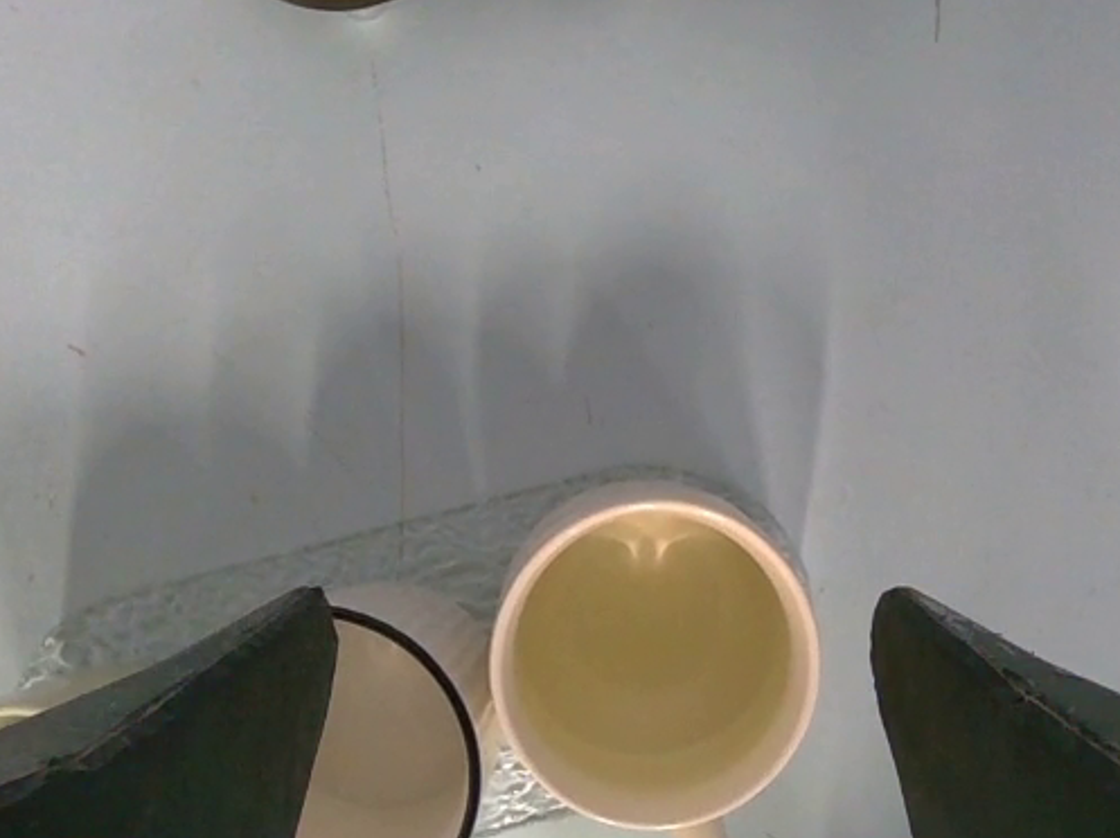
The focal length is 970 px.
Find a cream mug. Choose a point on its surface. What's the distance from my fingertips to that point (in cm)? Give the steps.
Where the fingertips would meet: at (599, 609), depth ≈ 14.9 cm
Cream mug: at (656, 634), depth ≈ 33.8 cm
Forward = object depth - fingertip depth = 33.8 - 14.9 = 18.9 cm
Right of the fingertips ≈ 1.9 cm
Down from the fingertips ≈ 3.0 cm
Total distance = √(forward² + right² + down²) = √(18.9² + 1.9² + 3.0²) = 19.2 cm
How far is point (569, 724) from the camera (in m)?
0.305
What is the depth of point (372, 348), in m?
0.348
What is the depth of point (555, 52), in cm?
34.5
